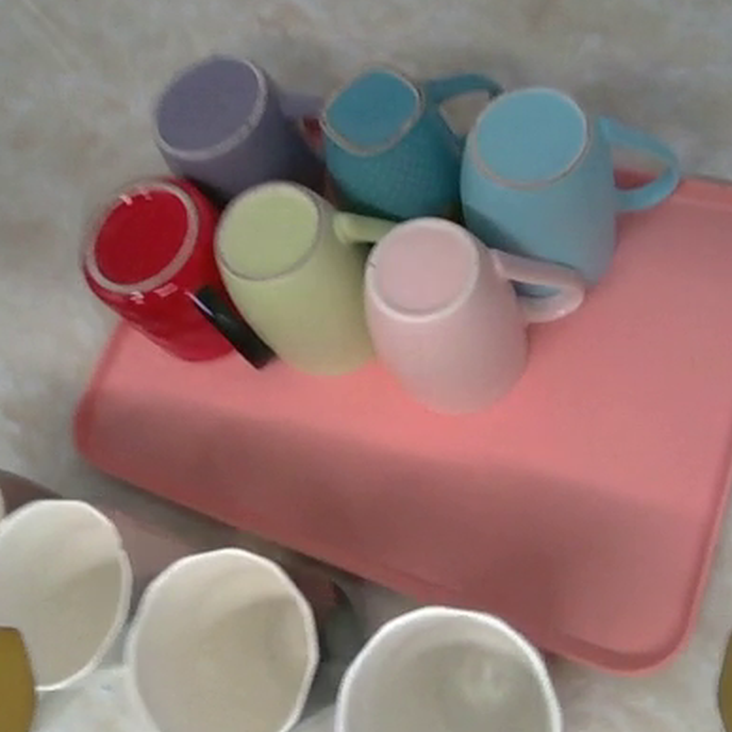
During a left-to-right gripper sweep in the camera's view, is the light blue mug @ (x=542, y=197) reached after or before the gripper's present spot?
after
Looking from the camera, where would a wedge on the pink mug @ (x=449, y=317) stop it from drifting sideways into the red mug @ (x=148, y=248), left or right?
left
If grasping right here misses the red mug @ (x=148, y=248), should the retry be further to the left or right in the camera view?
left
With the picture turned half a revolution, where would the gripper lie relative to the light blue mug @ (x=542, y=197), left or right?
right
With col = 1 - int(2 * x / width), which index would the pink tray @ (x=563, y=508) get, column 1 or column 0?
column 0
